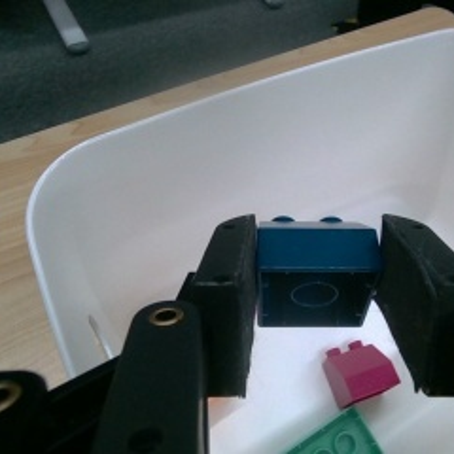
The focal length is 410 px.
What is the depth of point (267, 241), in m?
0.099
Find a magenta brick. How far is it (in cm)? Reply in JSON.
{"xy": [360, 373], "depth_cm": 23.5}
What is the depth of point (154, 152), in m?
0.180
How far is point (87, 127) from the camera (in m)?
0.351
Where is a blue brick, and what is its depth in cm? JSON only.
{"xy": [314, 271], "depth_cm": 9.7}
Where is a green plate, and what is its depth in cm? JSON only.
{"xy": [341, 436], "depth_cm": 23.5}
